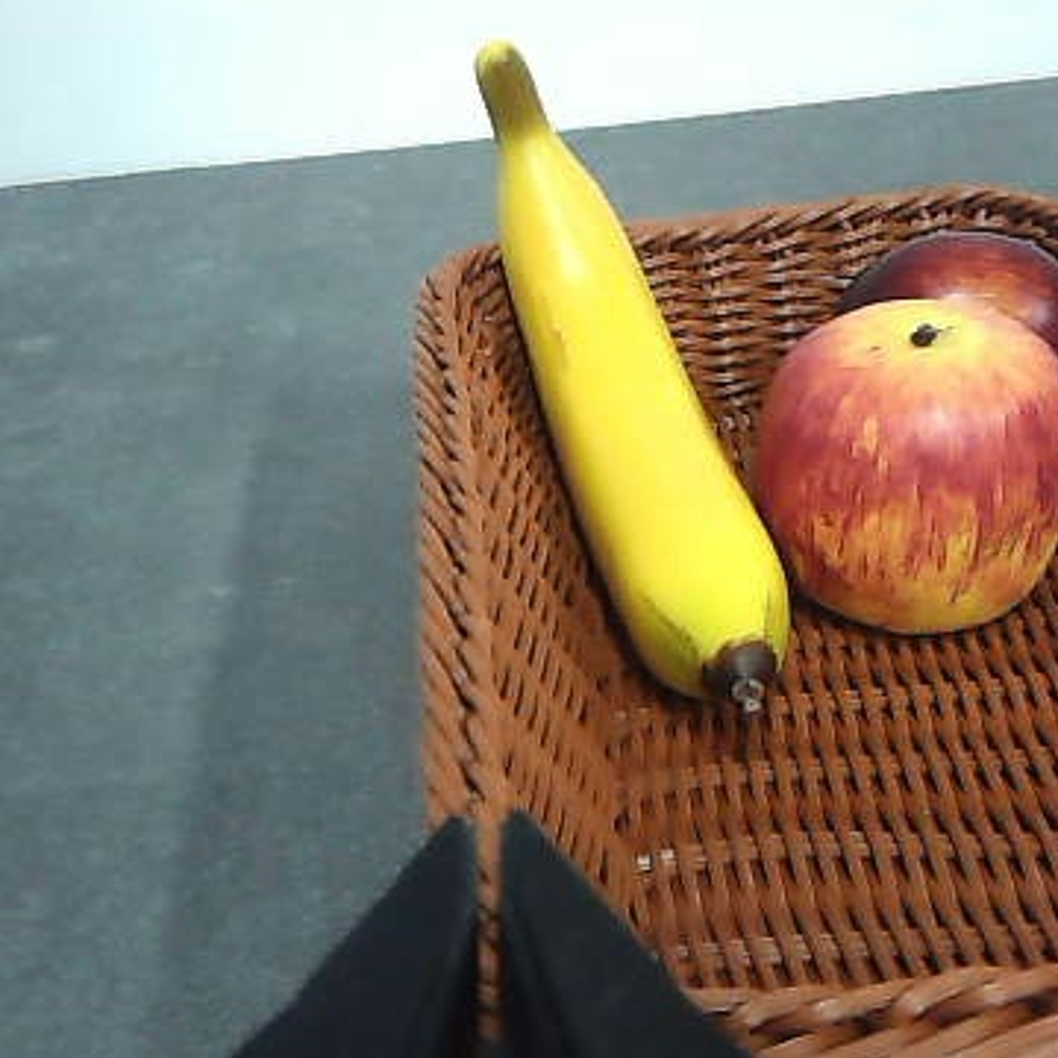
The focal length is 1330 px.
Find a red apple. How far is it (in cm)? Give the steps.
Pixel: (915, 445)
Edges: (915, 301), (915, 630)
Span in pixels = 630 - 301 = 329 px
True span ~ 7.5 cm
Distance = focal length * true span / span in pixels = 1330 * 7.5 / 329 = 30.3 cm
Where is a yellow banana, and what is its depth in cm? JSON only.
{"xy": [686, 553], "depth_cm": 27.9}
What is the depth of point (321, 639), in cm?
35.1
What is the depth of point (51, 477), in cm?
43.6
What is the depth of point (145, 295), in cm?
56.4
